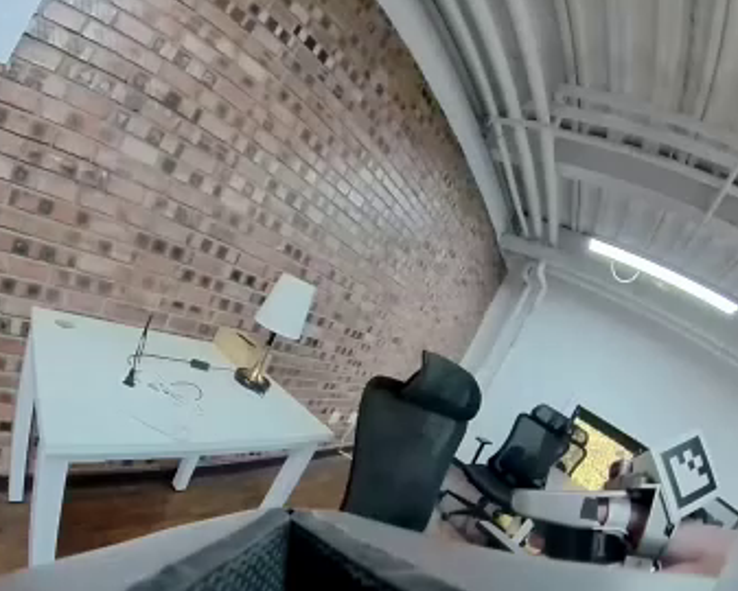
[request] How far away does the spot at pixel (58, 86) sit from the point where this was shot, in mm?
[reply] 554 mm
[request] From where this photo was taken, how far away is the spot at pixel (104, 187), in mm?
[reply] 736 mm
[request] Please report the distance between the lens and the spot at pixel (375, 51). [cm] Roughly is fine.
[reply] 138 cm
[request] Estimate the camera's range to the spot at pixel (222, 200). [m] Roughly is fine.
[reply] 1.06 m
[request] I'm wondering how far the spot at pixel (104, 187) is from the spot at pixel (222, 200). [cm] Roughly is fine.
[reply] 40 cm
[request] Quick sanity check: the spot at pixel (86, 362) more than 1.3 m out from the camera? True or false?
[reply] false
